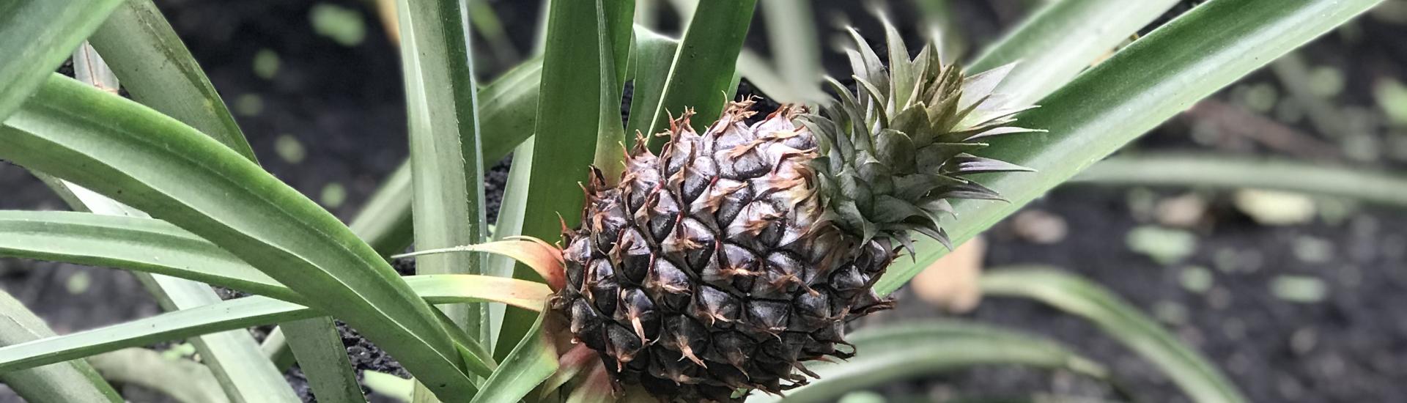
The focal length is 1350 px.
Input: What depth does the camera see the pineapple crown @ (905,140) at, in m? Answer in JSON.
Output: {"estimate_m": 0.512}
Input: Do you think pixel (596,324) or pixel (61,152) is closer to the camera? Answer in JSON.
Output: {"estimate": "pixel (61,152)"}
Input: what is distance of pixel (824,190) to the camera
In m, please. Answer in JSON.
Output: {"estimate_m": 0.534}
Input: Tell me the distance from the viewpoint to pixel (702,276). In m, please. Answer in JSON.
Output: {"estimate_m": 0.541}
